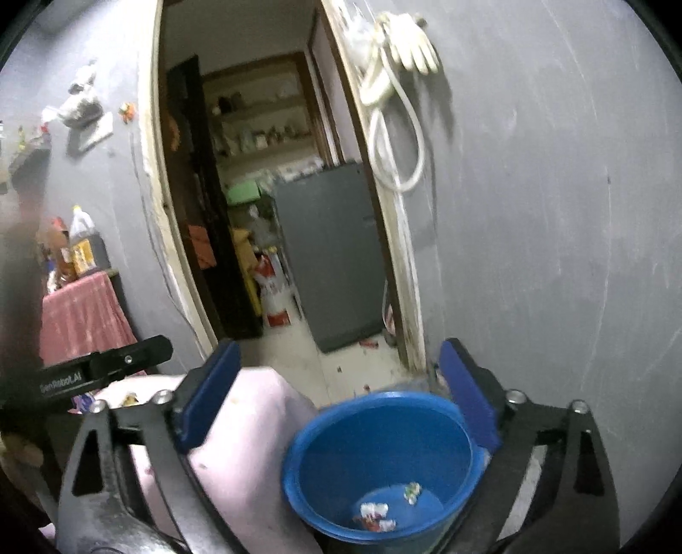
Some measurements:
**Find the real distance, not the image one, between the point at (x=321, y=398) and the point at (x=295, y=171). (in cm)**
162.0

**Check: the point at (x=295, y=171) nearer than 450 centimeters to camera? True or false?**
True

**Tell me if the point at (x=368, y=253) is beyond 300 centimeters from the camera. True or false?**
False

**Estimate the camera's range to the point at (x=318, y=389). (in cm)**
105.0

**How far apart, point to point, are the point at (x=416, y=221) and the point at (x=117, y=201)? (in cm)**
99.0

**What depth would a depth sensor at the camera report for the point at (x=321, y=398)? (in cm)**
99.3

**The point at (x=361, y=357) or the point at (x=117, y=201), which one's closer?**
point at (x=117, y=201)

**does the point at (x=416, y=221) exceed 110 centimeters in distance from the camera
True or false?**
False

